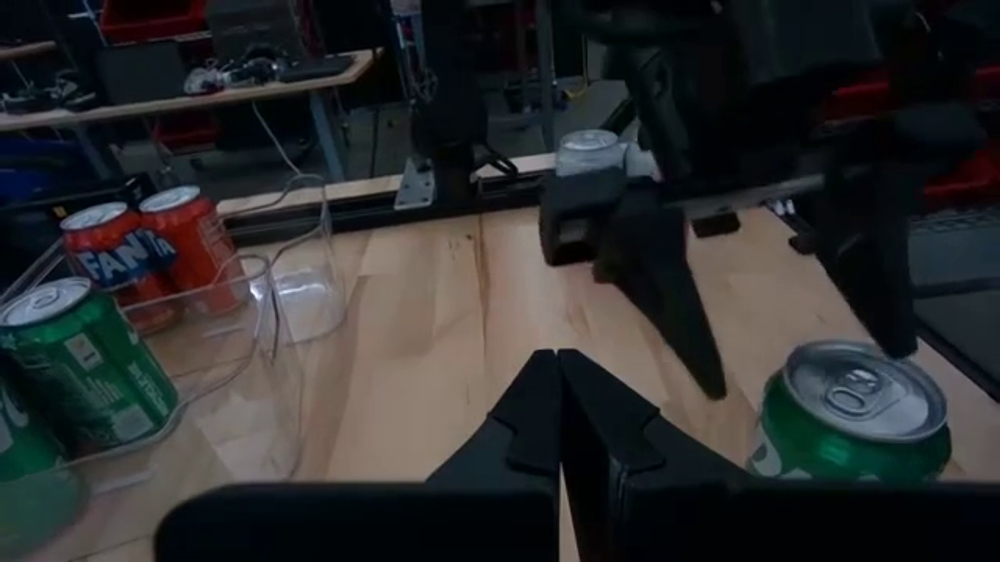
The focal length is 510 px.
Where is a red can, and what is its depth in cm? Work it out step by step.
Position in the image: (182, 220)
Edges: (167, 190), (227, 310)
Apparent size = sqrt((227 - 167)^2 + (310 - 190)^2) = 134 px
Physical size: about 13.2 cm
Depth = focal length * physical size / apparent size = 510 * 13.2 / 134 = 50.2 cm
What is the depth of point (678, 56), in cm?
22.2
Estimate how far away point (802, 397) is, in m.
0.200
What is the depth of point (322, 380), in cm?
43.3
